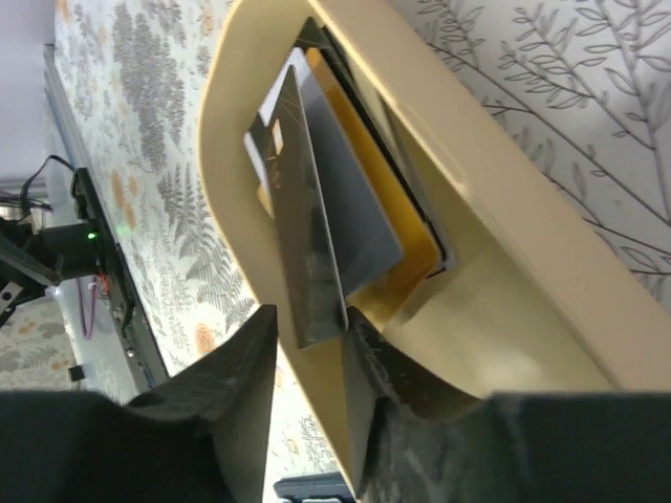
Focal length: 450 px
range to the black card located at (308, 242) ... 5.7 inches
pixel (229, 202) camera range ... 7.6 inches
pixel (615, 386) camera distance ... 3.3 inches
pixel (6, 134)/pixel (237, 238) farther from lens ... Pixel (6, 134)
pixel (523, 468) distance to camera ... 1.2 inches
pixel (419, 105) range from camera ... 4.3 inches
3D distance between pixel (237, 238) and the black card located at (308, 242) ... 2.1 inches
camera depth of pixel (449, 113) ... 4.5 inches
